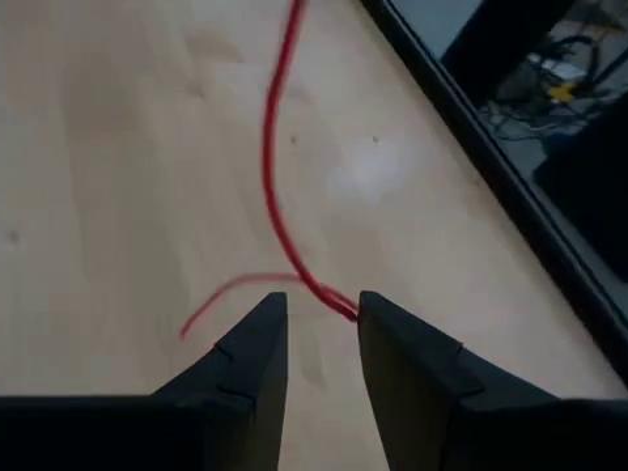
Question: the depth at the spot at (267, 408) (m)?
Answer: 0.068 m

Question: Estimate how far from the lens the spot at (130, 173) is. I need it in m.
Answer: 0.226 m

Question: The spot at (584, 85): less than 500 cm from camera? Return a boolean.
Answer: true

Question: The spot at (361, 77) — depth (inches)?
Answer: 14.8 in

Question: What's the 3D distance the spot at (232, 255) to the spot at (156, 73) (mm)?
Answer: 145 mm

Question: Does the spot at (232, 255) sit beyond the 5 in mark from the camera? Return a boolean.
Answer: true

